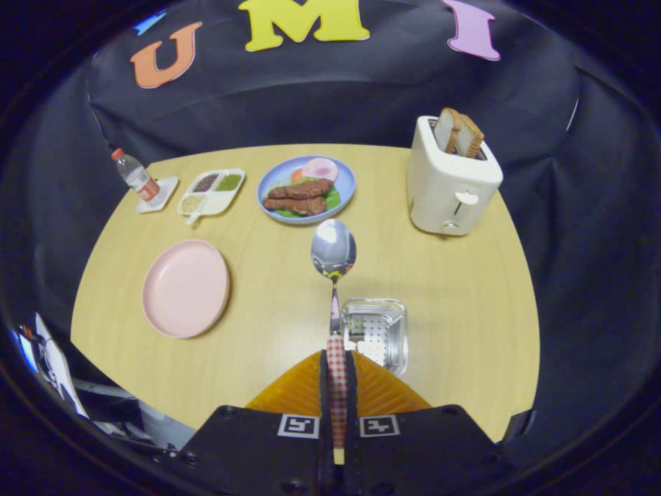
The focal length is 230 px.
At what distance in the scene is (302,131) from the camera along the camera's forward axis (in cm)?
65.6

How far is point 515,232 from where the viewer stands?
0.389m

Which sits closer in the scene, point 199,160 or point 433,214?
point 433,214

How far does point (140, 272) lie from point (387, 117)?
0.812 meters

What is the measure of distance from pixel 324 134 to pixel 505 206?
571mm

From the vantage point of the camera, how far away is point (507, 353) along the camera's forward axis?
0.261 meters

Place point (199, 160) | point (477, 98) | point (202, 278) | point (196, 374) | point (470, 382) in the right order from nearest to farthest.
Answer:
point (470, 382)
point (196, 374)
point (202, 278)
point (477, 98)
point (199, 160)

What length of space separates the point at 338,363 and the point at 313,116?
28.39 inches

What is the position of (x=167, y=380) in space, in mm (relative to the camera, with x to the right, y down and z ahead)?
(-294, 265, 267)

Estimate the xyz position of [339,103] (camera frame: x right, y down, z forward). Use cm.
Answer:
(2.2, -47.8, 55.2)

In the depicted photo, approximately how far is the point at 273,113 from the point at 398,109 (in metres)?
0.378

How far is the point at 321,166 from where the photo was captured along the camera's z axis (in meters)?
0.501

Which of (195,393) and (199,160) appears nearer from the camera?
(195,393)

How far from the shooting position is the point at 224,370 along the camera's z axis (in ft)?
0.960

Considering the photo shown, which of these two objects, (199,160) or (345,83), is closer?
(345,83)

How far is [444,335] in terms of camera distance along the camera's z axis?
300 mm

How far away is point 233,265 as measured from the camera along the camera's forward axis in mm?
406

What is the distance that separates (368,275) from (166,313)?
388 mm

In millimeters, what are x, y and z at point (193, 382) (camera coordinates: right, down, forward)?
(-232, 253, 274)

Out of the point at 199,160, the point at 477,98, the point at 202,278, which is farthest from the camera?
the point at 199,160

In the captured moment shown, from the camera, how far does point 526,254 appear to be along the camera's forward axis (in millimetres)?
660

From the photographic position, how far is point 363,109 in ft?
1.847

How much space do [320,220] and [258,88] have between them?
52.6 cm
